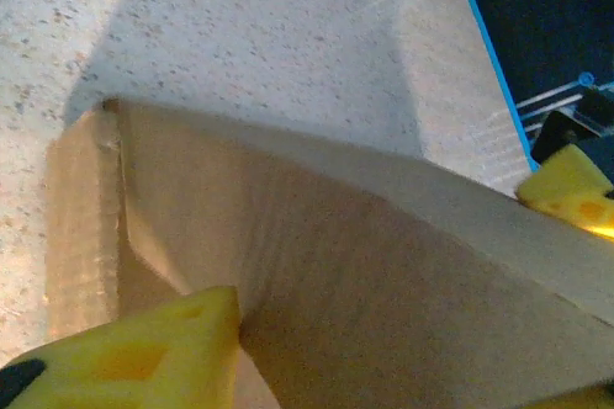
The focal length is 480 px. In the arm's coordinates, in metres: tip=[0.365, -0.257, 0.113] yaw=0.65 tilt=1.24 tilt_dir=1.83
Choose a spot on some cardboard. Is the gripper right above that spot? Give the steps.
Cardboard: at (413, 303)
Where the gripper would land: (75, 366)
Offset right in the image ≈ -0.013 m, ignoring height (the point only appears right of the landing spot because of the viewpoint)
Offset up in the image ≈ -0.005 m, ignoring height (the point only appears above the landing spot because of the viewpoint)
Image right, in the arm's axes = (cos(yaw), sin(yaw)) = (cos(0.65), sin(0.65)) = (0.796, 0.605)
Image up, in the arm's axes = (-sin(yaw), cos(yaw)) = (-0.605, 0.796)
Move = offset right × image right + offset up × image up = -0.013 × (0.796, 0.605) + (-0.005) × (-0.605, 0.796) = (-0.007, -0.012) m
Goal = tip + move = (0.365, -0.257) + (-0.007, -0.012) = (0.358, -0.269) m
Length of the move = √((-0.007)² + (-0.012)²) = 0.014 m
Lined up (within 0.02 m)? 0.014 < 0.02, so yes
